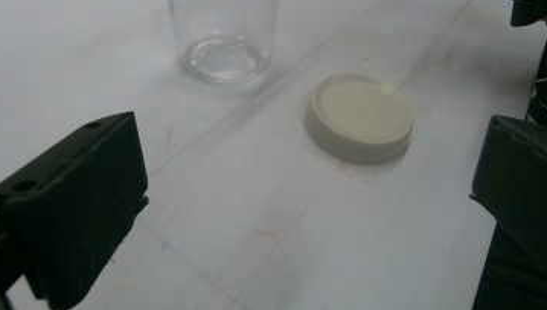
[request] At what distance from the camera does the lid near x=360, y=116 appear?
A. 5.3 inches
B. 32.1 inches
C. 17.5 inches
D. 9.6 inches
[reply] D.
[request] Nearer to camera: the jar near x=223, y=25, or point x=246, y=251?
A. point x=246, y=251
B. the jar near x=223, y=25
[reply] A.
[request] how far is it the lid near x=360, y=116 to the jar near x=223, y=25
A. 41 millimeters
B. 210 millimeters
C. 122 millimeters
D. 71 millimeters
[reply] C.
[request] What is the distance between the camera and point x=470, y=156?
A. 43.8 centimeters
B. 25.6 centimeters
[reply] B.
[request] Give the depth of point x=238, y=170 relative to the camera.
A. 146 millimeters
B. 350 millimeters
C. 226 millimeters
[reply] C.
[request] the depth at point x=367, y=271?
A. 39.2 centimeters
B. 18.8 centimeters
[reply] B.
